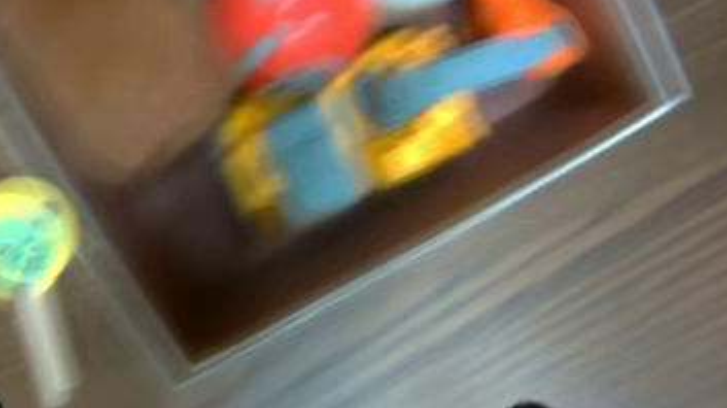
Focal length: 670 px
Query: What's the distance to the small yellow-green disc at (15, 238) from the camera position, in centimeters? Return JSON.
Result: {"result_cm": 28.7}
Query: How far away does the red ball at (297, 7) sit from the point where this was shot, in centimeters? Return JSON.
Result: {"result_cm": 21.3}
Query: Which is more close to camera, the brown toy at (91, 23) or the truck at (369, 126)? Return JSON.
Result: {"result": "brown toy"}
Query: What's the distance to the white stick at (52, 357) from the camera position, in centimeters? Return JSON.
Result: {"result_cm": 31.0}
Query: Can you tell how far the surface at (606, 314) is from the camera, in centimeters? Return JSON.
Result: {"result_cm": 34.8}
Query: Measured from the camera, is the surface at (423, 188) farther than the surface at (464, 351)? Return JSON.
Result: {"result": false}
